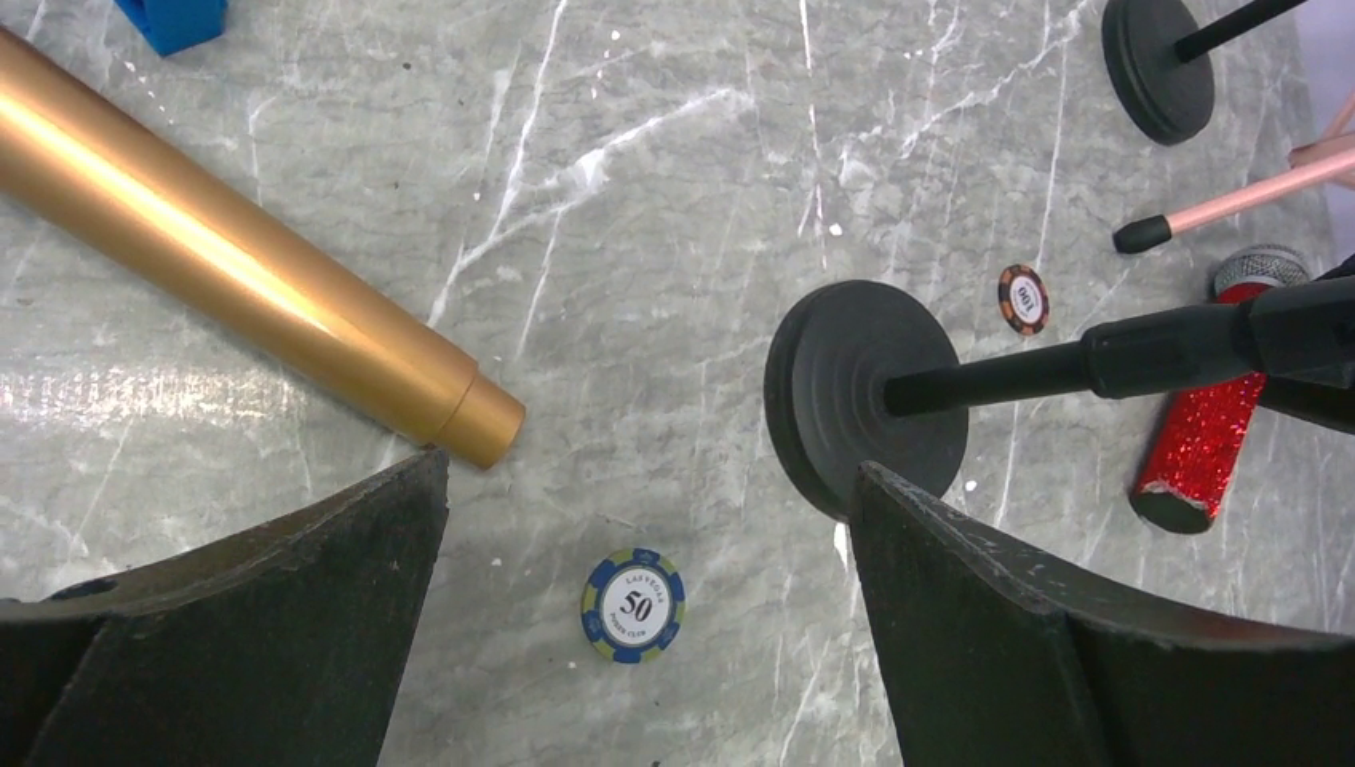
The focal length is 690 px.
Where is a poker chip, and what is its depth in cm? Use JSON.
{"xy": [633, 608], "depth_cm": 24.5}
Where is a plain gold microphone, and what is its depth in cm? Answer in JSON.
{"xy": [91, 171], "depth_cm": 16.3}
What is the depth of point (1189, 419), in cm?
40.5
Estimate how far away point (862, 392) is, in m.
0.290
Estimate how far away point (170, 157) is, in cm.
17.4
